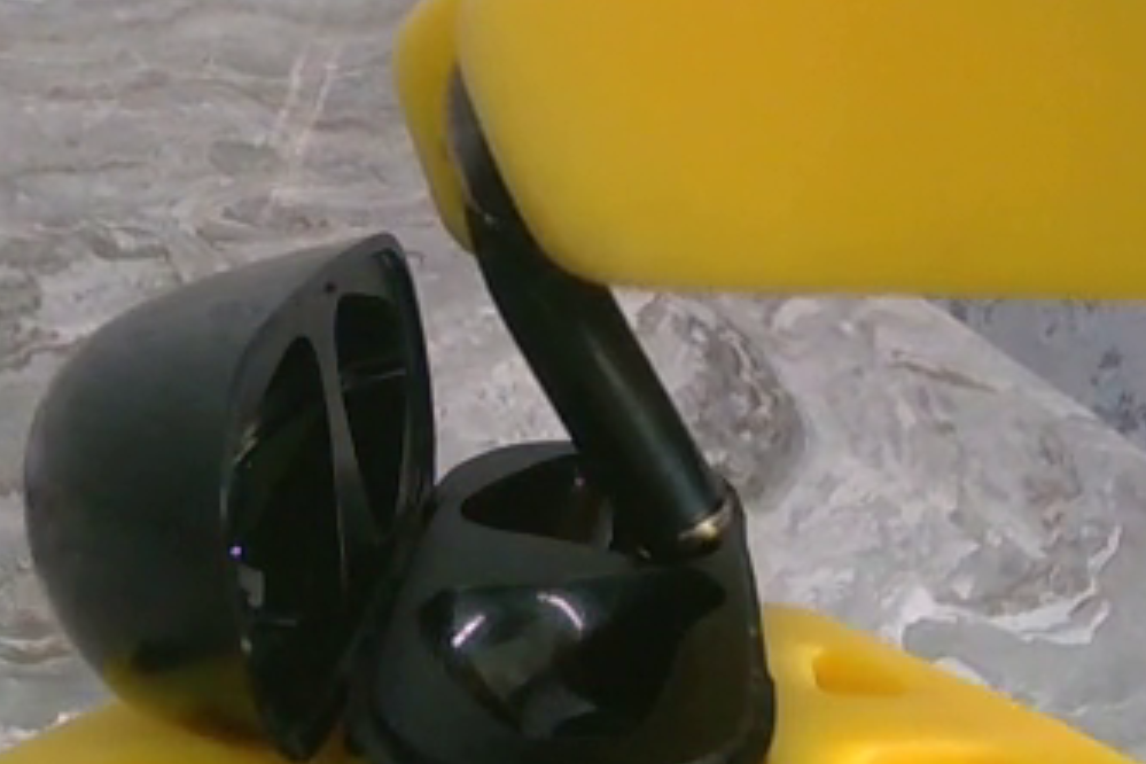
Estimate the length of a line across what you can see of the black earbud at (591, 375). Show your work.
Actual size ≈ 2.7 cm
Opposite edges: (452, 143), (700, 557)
Size in the image = √((700 - 452)² + (557 - 143)²) = 483 px
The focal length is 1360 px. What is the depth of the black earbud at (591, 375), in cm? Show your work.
Distance = focal length · actual size / size in the image = 1360 · 2.7 / 483 = 7.6 cm
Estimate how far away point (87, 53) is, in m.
0.544
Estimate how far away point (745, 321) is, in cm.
55.9
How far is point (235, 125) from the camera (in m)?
0.540
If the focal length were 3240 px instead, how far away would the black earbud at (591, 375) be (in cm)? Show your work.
Distance = focal length · actual size / size in the image = 3240 · 2.7 / 483 = 18.1 cm
